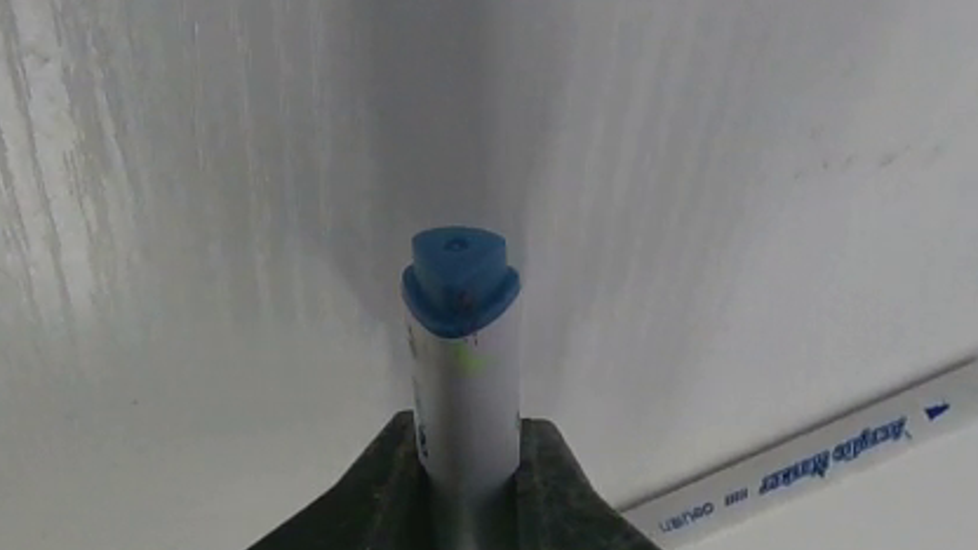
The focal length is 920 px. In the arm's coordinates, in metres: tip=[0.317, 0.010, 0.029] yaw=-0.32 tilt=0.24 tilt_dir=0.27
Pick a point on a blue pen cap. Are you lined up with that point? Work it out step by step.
Blue pen cap: at (461, 280)
Going straight down, the gripper lands at: (476, 435)
Gap right in the image ≈ -0.004 m
Gap up in the image ≈ 0.049 m
Image right, in the arm's axes = (cos(yaw), sin(yaw)) = (cos(-0.32), sin(-0.32)) = (0.949, -0.315)
Image up, in the arm's axes = (-sin(yaw), cos(yaw)) = (0.315, 0.949)
Move = gap right · image right + gap up · image up = -0.004 · (0.949, -0.315) + 0.049 · (0.315, 0.949) = (0.012, 0.048) m
New position = tip + move = (0.317, 0.010) + (0.012, 0.048) = (0.329, 0.058) m
Length of the move = √(0.012² + 0.048²) = 0.049 m
Lined up (within 0.02 m)? 0.049 ≥ 0.02, so no
